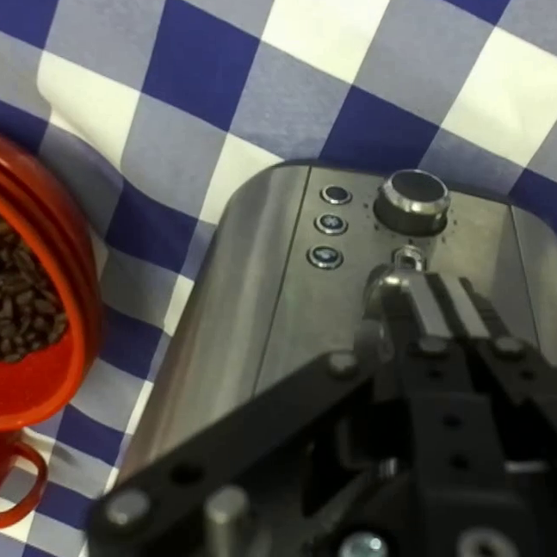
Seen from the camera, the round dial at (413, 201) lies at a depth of 0.21 meters.
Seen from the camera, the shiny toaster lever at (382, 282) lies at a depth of 0.18 meters.
